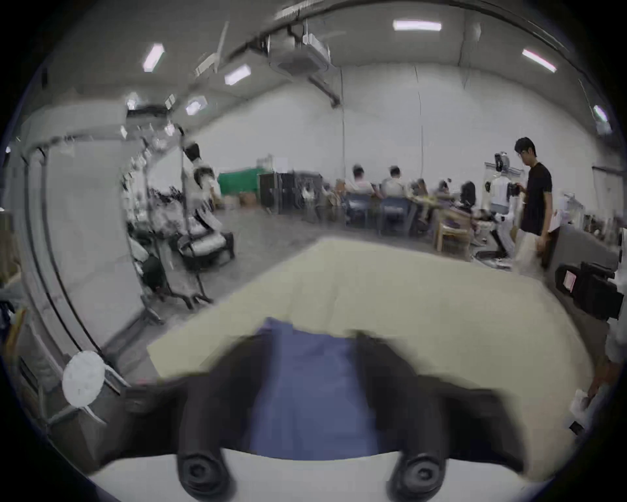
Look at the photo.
what is distance of pixel (231, 246) to the camera
(1) 1.10m
(2) 2.23m
2
Work out how far pixel (284, 245) is from pixel (199, 249).
(1) 0.52m
(2) 0.83m
(3) 1.33m
(4) 0.32m
3
Give me the range from the camera to pixel (391, 122).
(1) 4.63m
(2) 10.16m
1
How far away does pixel (265, 140) sit from the point where this was shot?
(1) 11.92m
(2) 7.13m
(3) 2.55m
(4) 4.26m
2
depth from camera for pixel (366, 149)
(1) 5.36m
(2) 9.73m
1
